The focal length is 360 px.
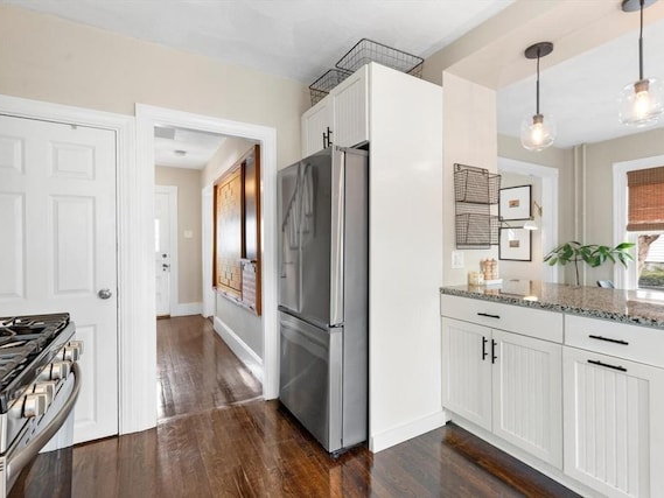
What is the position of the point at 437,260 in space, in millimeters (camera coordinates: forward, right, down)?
(2345, 693, 77)

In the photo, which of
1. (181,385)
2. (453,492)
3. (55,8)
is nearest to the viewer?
(453,492)

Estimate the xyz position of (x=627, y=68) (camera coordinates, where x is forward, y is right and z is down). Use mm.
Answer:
(2623, 2199, -1347)

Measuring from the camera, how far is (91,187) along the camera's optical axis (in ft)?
7.31

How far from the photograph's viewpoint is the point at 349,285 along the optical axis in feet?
6.69

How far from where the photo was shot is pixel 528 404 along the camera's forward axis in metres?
1.83

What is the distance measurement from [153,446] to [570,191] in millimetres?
5317

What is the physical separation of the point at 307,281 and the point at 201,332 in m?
3.26

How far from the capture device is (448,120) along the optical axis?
2.40 m

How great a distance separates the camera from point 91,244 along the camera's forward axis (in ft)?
7.33

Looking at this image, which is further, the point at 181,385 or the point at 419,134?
the point at 181,385

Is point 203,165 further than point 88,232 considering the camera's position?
Yes

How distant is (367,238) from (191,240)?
4.83 meters

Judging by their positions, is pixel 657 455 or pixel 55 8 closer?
pixel 657 455

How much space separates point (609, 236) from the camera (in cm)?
439

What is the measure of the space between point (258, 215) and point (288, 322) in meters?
1.10

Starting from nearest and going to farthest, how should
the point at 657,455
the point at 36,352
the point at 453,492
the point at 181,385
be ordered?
the point at 36,352, the point at 657,455, the point at 453,492, the point at 181,385

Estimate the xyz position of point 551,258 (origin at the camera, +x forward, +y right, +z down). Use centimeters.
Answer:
(457, 284, 12)

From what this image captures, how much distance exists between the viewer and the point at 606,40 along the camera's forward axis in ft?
6.60

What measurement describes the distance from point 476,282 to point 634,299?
33.3 inches

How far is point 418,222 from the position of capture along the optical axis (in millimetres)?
2250

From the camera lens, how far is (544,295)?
1.96 meters

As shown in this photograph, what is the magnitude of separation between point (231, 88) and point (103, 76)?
80cm
